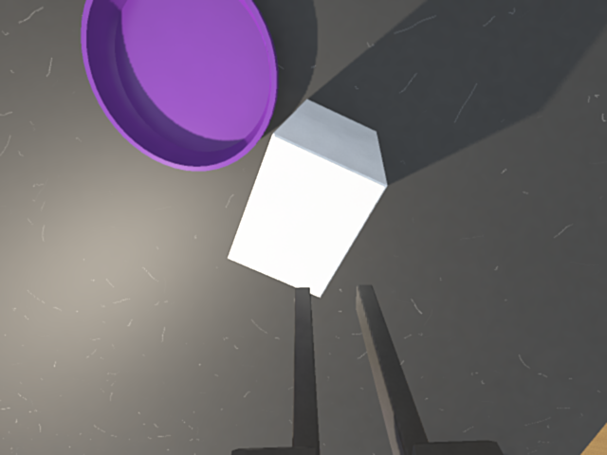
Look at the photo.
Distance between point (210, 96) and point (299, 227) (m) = 0.124
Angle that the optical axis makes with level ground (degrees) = 60
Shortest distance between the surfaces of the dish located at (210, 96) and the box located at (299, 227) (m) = 0.014
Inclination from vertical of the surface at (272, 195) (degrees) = 90
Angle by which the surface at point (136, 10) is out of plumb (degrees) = 90
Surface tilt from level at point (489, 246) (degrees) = 0
